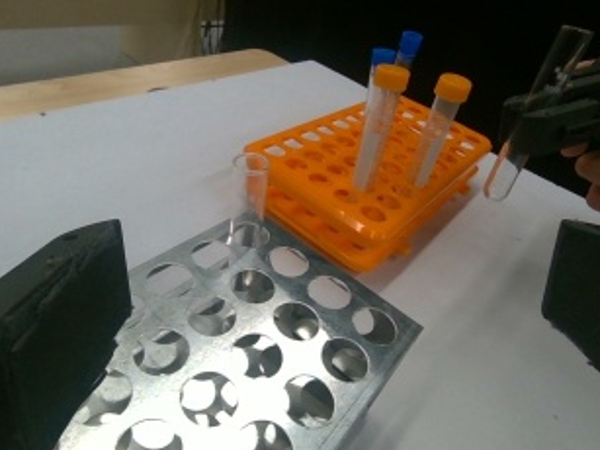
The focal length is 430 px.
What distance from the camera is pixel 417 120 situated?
1.391 feet

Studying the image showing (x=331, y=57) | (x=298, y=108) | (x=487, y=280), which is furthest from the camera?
(x=331, y=57)

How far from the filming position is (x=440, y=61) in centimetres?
110.1

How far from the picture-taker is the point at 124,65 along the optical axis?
6.591 feet

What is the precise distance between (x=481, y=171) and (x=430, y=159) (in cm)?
20.1

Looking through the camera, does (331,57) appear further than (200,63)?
Yes

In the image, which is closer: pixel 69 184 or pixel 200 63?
pixel 69 184

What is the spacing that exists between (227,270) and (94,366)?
104 mm

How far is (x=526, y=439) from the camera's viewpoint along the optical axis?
0.775 feet

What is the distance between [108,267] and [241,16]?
1478mm

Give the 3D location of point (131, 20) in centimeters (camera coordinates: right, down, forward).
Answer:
(-64.1, -77.9, 159.9)

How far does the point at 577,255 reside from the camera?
8.5 centimetres

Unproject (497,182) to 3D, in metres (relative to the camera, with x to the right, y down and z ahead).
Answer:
(0.115, -0.025, 0.249)

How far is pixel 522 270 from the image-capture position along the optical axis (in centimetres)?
35.5

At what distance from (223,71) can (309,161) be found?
1.085 ft

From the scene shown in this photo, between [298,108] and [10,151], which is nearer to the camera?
[10,151]

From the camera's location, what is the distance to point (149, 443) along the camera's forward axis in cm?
12.1

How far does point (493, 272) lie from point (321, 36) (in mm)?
1184

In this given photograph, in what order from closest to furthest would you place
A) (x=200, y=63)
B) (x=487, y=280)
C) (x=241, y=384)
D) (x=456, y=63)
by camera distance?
(x=241, y=384) < (x=487, y=280) < (x=200, y=63) < (x=456, y=63)

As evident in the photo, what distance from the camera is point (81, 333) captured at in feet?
0.233

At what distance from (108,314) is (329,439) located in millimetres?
89

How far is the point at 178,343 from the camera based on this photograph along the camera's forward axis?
148 mm

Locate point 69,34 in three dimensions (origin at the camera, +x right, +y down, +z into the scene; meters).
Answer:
(-1.171, -0.968, 2.118)
